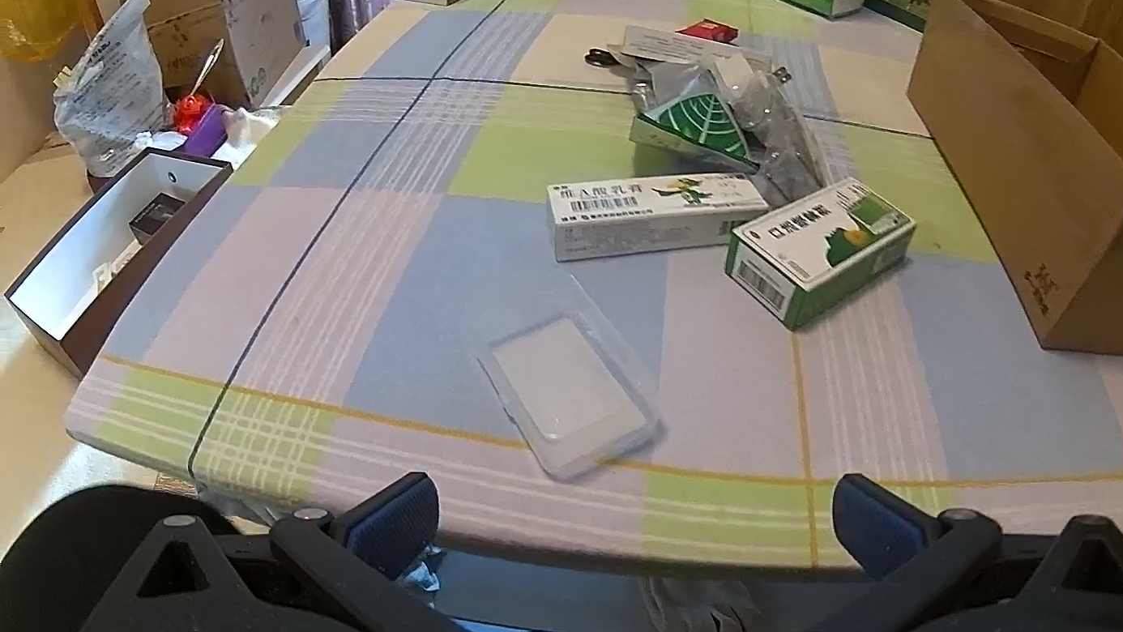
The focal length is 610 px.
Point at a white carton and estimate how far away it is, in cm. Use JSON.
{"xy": [623, 216], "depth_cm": 32.7}
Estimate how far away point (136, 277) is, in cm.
52.3
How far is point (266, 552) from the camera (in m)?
0.079
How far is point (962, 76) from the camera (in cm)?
41.2
